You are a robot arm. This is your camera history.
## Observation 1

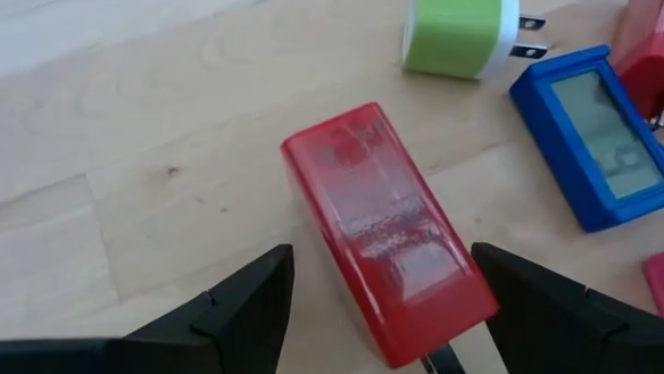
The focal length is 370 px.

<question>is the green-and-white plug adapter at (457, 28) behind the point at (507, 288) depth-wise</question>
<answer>yes</answer>
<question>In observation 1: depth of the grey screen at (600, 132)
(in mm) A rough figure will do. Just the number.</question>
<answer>126</answer>
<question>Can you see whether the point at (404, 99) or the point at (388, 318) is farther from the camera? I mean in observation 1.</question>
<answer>point at (404, 99)</answer>
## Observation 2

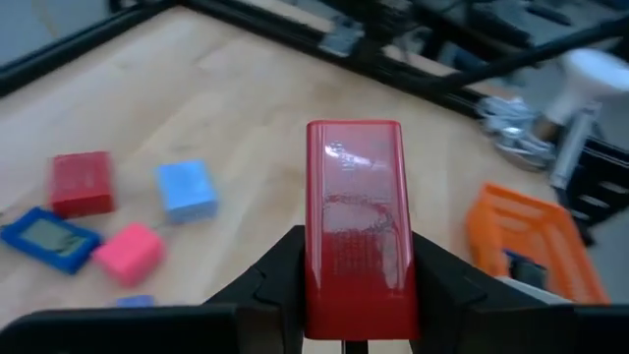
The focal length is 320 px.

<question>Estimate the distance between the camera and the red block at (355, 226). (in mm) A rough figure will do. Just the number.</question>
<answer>82</answer>
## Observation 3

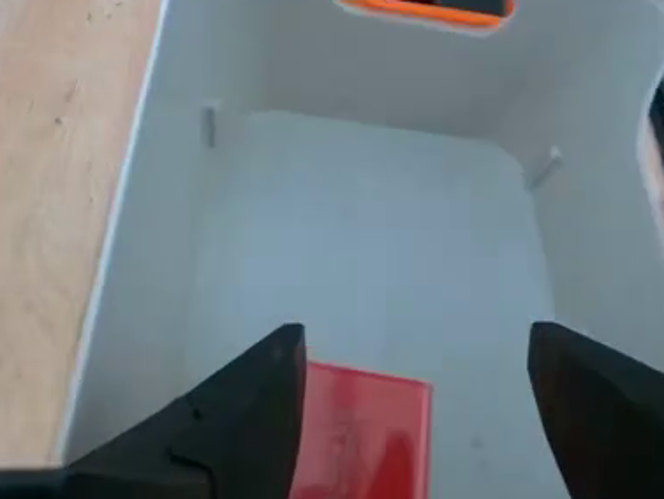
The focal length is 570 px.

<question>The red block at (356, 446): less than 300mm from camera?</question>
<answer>yes</answer>
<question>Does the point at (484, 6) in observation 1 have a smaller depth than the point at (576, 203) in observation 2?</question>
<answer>yes</answer>
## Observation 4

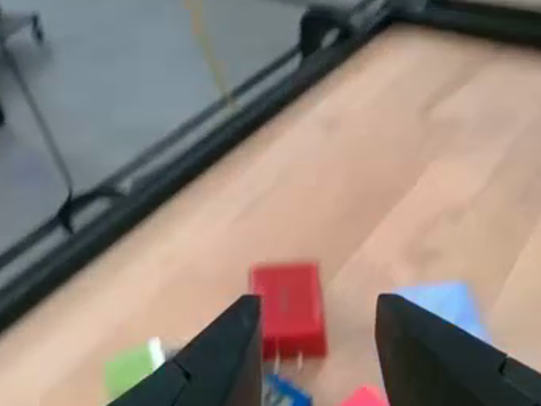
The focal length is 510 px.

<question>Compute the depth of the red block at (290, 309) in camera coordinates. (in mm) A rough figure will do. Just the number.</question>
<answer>299</answer>
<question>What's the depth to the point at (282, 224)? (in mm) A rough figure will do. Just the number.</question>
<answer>392</answer>
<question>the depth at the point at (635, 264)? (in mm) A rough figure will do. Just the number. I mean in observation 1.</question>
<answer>124</answer>
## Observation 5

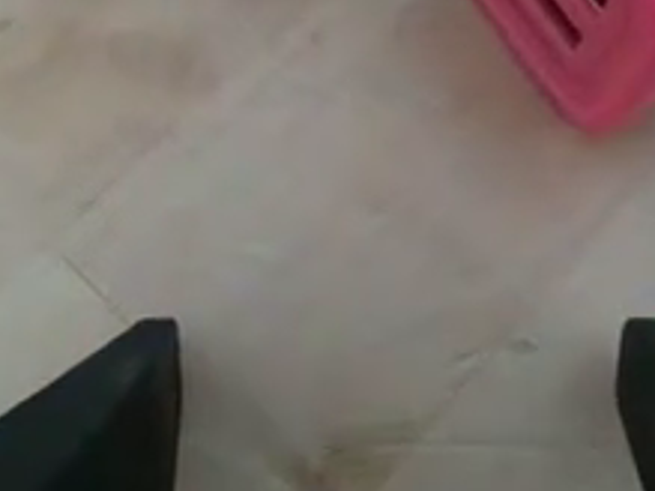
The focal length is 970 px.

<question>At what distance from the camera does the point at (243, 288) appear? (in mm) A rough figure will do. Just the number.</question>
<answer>111</answer>
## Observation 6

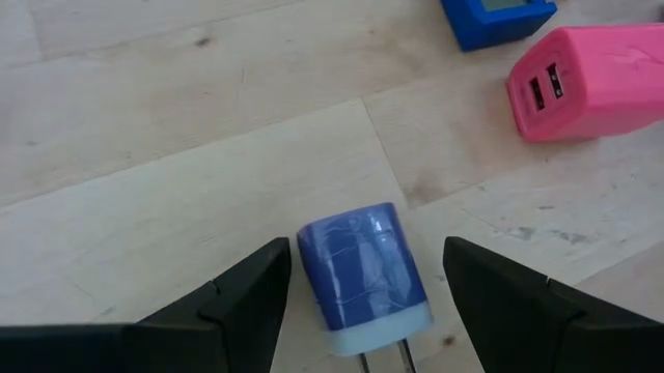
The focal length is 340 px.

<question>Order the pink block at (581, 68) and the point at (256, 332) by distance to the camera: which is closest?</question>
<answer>point at (256, 332)</answer>
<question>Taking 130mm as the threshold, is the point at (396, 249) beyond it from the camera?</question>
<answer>no</answer>
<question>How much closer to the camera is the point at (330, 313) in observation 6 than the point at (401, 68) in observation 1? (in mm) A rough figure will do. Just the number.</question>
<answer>52</answer>
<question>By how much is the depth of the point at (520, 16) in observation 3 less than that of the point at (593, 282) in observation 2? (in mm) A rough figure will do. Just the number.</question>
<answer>143</answer>
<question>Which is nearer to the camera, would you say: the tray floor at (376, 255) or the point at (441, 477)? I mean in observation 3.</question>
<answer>point at (441, 477)</answer>
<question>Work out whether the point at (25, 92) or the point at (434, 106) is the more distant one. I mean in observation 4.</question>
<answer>point at (25, 92)</answer>
